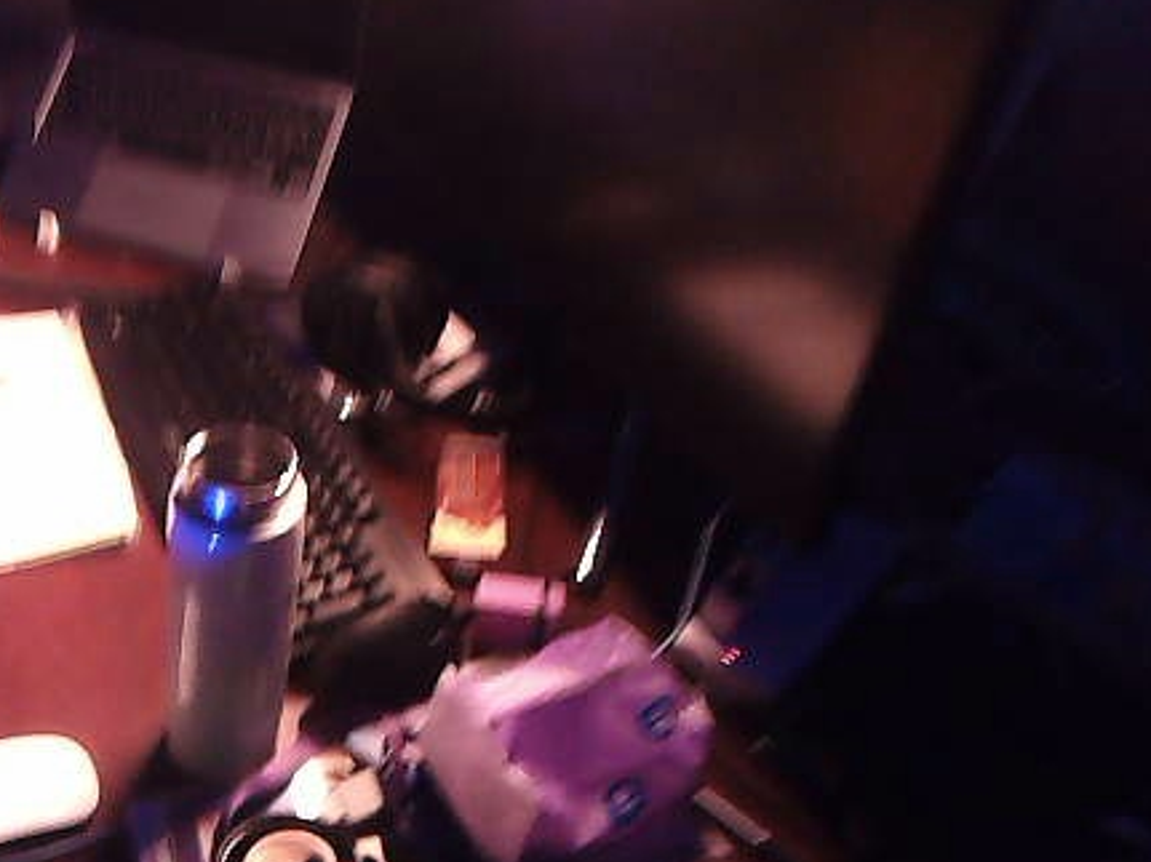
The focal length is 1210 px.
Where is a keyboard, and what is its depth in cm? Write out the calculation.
Pixel: (150, 102)
Endpoints: (66, 75), (318, 156)
Size in pixels = √((318 − 66)² + (156 − 75)²) = 265 px
Physical size ≈ 27.3 cm
Distance = focal length × physical size / size in pixels = 1210 × 27.3 / 265 = 124.7 cm
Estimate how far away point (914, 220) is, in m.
0.604
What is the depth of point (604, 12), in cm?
79.9
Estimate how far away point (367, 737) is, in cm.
71.2
